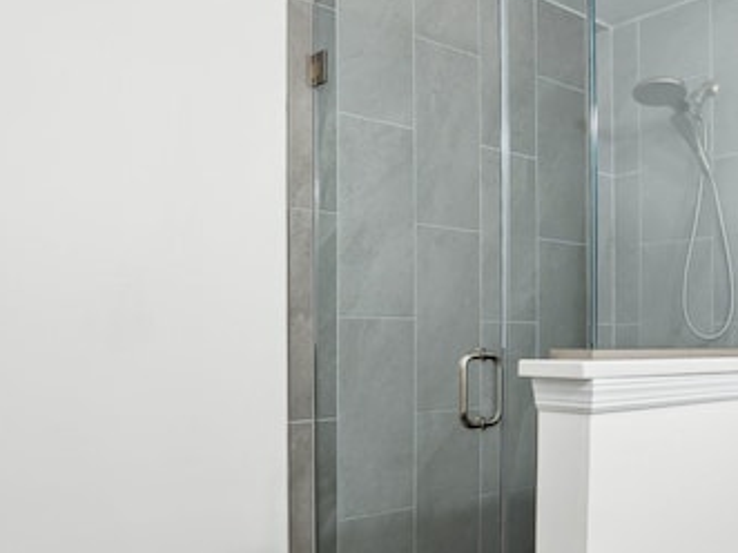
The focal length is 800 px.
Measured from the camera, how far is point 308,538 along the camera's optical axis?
223 cm

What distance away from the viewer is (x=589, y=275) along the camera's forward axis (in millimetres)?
1541

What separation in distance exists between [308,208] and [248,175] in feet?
0.67

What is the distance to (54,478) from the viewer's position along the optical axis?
5.89 ft

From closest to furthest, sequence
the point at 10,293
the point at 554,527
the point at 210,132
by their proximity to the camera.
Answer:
the point at 554,527
the point at 10,293
the point at 210,132

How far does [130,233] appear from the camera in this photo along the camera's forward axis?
1.94 meters

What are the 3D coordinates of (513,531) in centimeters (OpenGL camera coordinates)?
(31, -54, -165)

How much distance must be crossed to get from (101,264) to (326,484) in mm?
863

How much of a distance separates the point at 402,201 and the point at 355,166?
0.73 feet

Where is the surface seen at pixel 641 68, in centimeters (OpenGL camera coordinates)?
(54, 41, -165)

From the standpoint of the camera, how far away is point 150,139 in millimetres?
1993

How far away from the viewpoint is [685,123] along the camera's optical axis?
177 centimetres

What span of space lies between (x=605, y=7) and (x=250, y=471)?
4.56 ft

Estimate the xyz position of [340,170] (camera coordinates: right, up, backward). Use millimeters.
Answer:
(-80, 286, -2242)

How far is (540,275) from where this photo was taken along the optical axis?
5.44 ft

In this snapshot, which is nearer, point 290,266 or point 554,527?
point 554,527

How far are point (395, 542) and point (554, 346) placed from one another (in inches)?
28.8

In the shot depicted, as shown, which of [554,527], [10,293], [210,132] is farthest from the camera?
[210,132]

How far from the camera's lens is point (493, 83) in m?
1.78

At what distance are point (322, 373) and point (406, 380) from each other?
34cm

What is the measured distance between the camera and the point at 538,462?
58.4 inches

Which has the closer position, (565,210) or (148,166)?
(565,210)
